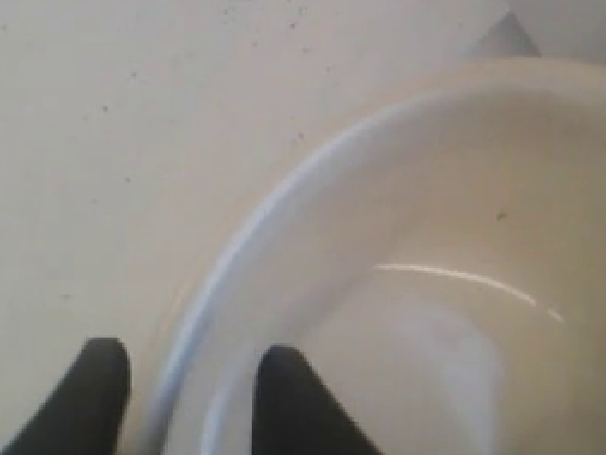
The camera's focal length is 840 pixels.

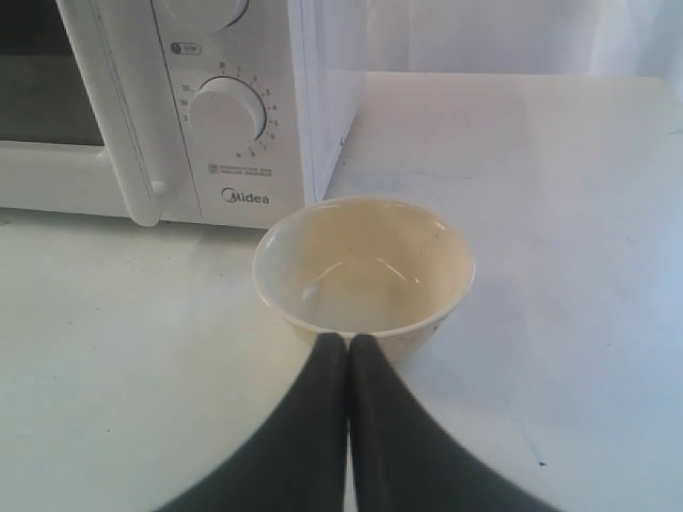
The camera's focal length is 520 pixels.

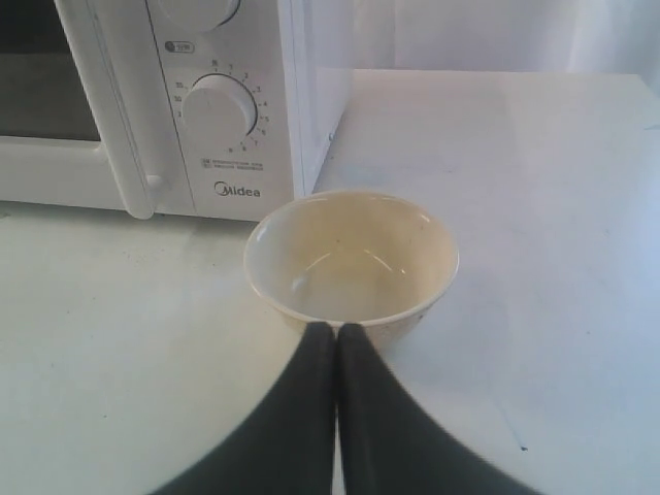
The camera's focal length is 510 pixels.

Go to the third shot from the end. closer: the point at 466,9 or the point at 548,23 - The point at 548,23.
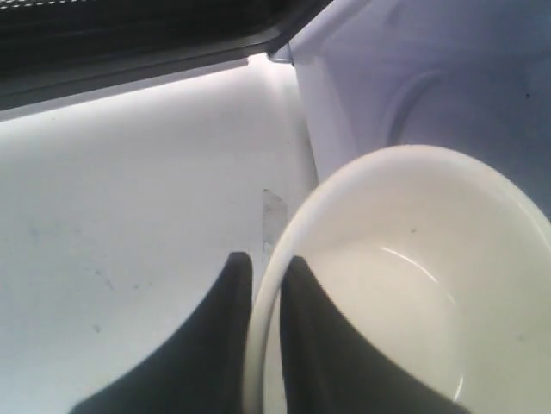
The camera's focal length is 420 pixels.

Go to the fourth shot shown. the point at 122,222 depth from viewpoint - 0.238 m.
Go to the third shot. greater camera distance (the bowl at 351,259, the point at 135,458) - The bowl at 351,259.
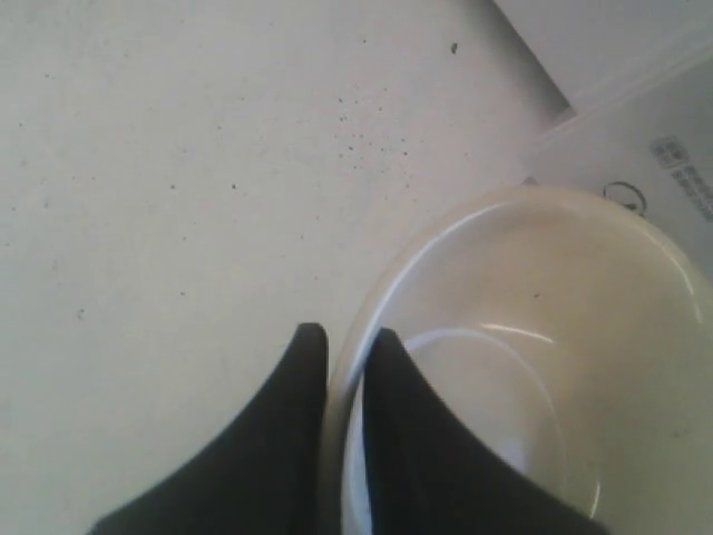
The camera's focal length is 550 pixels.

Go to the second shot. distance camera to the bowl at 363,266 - 0.383 m.
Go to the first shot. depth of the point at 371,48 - 0.194 m.
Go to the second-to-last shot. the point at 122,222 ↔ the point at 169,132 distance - 0.062 m.
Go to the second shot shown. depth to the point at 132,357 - 0.339 m.
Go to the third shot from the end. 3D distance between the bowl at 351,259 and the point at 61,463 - 0.219 m.
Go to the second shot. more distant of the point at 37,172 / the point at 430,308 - The point at 37,172.
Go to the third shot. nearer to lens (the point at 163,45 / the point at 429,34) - The point at 163,45.
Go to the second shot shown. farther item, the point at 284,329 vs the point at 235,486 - The point at 284,329.
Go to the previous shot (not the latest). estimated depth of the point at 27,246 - 0.214 m.
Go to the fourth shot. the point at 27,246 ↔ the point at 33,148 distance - 0.051 m.
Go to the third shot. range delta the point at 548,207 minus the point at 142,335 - 0.111 m.
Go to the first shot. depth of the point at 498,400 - 0.167 m.
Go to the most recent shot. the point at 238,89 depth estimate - 0.200 m.
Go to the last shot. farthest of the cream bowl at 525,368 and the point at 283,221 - The point at 283,221.
